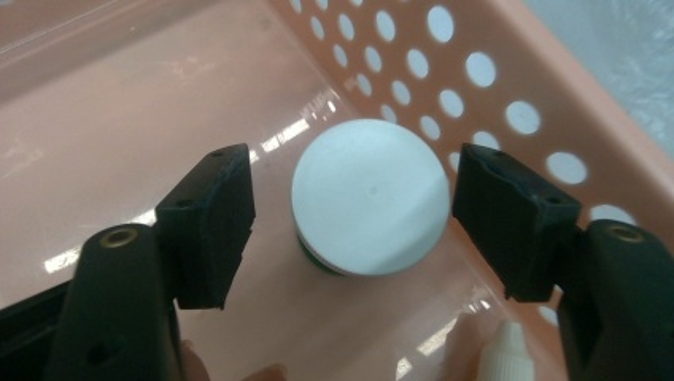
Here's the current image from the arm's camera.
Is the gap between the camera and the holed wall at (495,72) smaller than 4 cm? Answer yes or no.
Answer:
no
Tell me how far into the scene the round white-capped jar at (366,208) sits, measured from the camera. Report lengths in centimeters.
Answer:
approximately 8.4 cm
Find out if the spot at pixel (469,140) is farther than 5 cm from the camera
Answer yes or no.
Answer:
yes
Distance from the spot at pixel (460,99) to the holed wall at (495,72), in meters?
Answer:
approximately 0.015 m
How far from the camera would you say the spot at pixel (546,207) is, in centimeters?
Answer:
approximately 6.6 cm
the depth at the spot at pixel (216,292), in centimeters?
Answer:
approximately 6.8 cm
